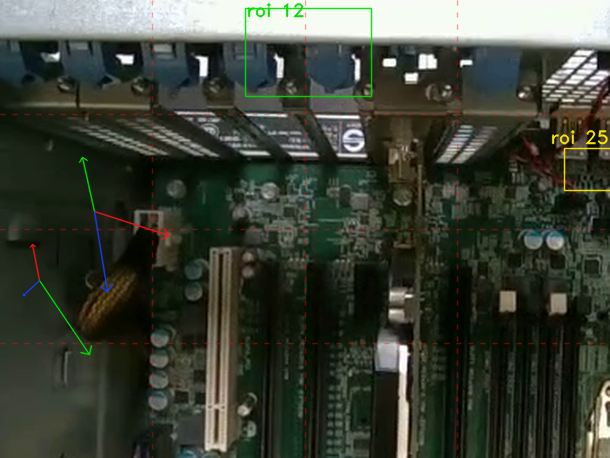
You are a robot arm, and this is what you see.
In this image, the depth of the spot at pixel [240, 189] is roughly 28 centimeters.
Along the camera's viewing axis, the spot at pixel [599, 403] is 26 centimeters out.
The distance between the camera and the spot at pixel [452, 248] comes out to 27 centimeters.
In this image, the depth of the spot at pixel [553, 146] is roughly 25 centimeters.
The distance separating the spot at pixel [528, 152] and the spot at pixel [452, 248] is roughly 5 centimeters.
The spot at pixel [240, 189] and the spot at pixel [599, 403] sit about 18 centimeters from each other.
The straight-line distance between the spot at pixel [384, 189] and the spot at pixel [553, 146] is 7 centimeters.
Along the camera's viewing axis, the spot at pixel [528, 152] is 26 centimeters out.
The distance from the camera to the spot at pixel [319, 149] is 24 centimeters.
